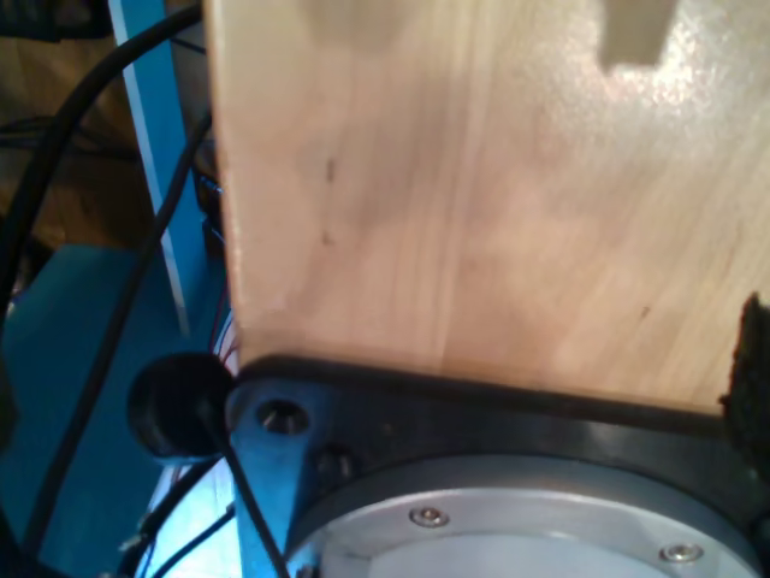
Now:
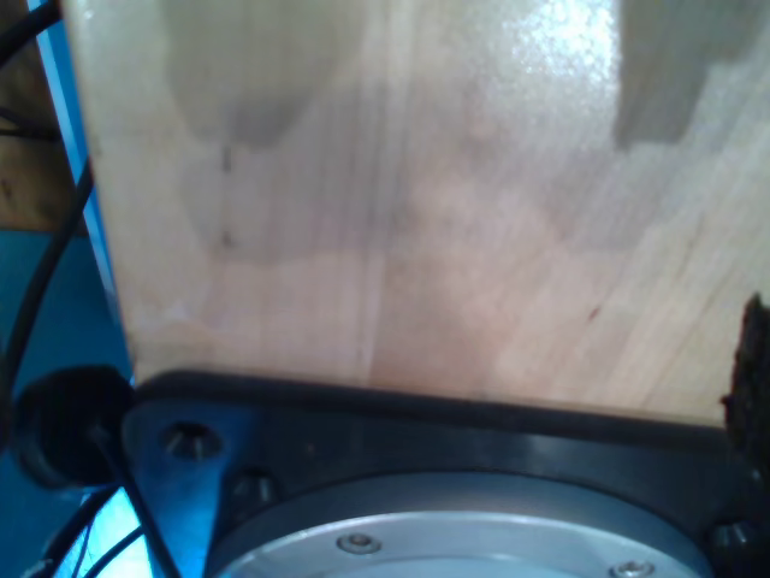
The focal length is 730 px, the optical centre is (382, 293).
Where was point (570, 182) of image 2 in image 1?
[624, 193]
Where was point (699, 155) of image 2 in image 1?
[738, 171]
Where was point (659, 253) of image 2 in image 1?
[704, 257]
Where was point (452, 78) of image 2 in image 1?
[523, 104]
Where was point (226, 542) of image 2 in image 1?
[308, 515]
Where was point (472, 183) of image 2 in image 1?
[537, 193]
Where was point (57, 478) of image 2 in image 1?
[167, 447]
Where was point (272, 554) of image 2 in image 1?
[351, 524]
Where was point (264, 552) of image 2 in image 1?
[343, 521]
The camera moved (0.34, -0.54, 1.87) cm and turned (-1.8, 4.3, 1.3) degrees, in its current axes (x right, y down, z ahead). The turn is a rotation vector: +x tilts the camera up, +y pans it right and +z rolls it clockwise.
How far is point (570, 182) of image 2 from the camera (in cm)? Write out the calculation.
Match in image 1: (624, 193)
Lens distortion: small
Without the rotation = (624, 193) rotated by (1.8, -4.3, -1.3) degrees = (563, 167)
Shift in y = 167 − 182 = -15 px
Pixels from centre = 167 − 293 = -126 px
Depth = (focal length × move down − pixels from centre × move ahead) ÷ shift = (730 × (-0.54) − (-126) × 1.87) ÷ (-15) = (-394.2 − (-235.62)) ÷ (-15) = -158.58 ÷ (-15) = 10.6 cm
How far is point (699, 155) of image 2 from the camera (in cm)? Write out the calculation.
Match in image 1: (738, 171)
Lens distortion: small
Without the rotation = (738, 171) rotated by (1.8, -4.3, -1.3) degrees = (671, 144)
Shift in x = 671 − 699 = -28 px
Pixels from centre = 671 − 382 = 289 px
Depth = (focal length × move right − pixels from centre × move ahead) ÷ shift = (730 × 0.34 − 289 × 1.87) ÷ (-28) = (248.2 − 540.43) ÷ (-28) = -292.23 ÷ (-28) = 10.4 cm
